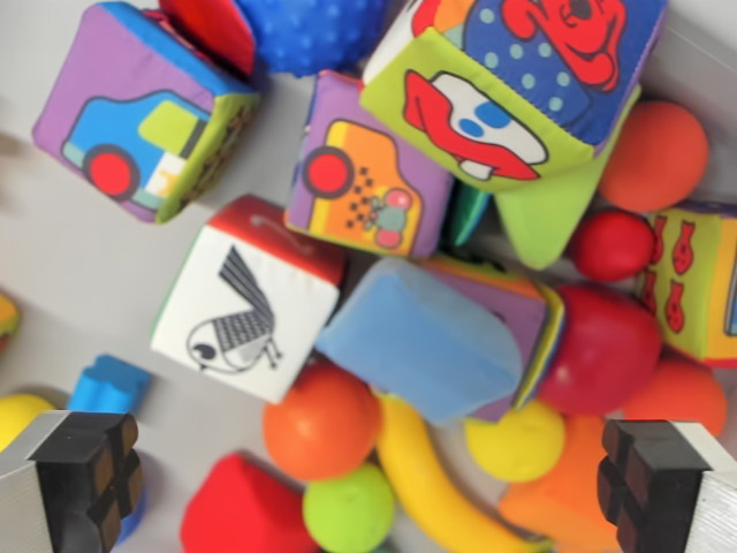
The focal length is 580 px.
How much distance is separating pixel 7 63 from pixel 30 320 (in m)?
0.16

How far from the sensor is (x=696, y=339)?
0.32 metres

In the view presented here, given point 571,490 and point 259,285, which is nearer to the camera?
point 259,285

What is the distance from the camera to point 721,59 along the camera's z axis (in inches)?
10.02

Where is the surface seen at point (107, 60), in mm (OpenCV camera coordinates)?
(-126, -102, 275)

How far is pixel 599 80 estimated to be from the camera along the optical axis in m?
0.21

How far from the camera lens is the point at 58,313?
390 millimetres

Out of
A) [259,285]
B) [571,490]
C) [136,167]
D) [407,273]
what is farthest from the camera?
[571,490]

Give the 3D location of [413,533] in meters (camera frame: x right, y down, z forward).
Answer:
(0.028, 0.190, 0.436)

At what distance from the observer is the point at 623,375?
332 millimetres

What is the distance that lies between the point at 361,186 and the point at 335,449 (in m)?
0.16

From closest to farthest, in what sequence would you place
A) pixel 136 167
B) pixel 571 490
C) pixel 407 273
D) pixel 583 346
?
pixel 407 273, pixel 136 167, pixel 583 346, pixel 571 490

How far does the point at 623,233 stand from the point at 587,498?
0.571 ft

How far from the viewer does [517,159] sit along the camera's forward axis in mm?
227

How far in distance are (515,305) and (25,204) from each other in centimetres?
30.6

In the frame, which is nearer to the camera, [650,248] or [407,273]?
[407,273]

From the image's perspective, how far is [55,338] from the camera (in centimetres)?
39.5

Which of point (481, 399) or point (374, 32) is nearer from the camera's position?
point (481, 399)

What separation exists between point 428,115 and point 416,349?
3.81 inches

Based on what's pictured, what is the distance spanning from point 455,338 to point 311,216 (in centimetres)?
10.3

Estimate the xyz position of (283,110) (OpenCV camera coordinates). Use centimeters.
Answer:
(-5.6, -10.2, 35.3)

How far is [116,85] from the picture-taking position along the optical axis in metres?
0.28

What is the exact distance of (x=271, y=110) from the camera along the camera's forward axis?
352 millimetres
